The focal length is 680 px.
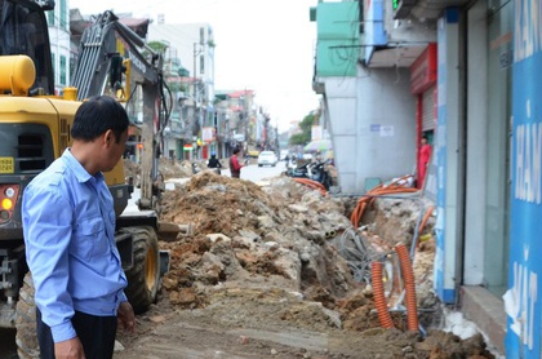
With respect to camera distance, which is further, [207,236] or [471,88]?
[207,236]

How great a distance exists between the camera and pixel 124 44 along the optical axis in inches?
327

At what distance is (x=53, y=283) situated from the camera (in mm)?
2785

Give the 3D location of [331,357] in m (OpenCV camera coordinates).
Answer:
(0.53, 1.57, 6.05)

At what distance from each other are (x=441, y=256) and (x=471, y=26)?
2.58m

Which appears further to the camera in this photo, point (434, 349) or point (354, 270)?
point (354, 270)

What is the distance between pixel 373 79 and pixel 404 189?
218 inches

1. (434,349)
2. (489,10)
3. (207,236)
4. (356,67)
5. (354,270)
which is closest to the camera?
(434,349)

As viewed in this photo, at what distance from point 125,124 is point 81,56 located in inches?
183

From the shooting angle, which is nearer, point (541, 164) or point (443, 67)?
point (541, 164)

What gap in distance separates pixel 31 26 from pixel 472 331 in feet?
17.3

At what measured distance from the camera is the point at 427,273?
39.5 ft

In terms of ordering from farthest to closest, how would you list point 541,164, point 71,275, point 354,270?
point 354,270
point 541,164
point 71,275

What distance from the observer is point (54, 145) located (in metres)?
5.35

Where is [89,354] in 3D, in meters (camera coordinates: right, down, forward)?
(-0.81, 0.79, 2.96)

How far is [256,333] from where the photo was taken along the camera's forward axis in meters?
6.68

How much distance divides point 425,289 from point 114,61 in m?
5.10

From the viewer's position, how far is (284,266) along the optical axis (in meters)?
11.2

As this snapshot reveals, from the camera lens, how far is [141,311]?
7.24 m

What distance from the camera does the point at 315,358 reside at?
5890 mm

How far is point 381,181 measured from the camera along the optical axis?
80.6ft

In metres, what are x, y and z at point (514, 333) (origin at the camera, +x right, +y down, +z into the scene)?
(1.74, 1.12, 5.10)

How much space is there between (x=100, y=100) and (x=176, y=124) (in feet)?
183
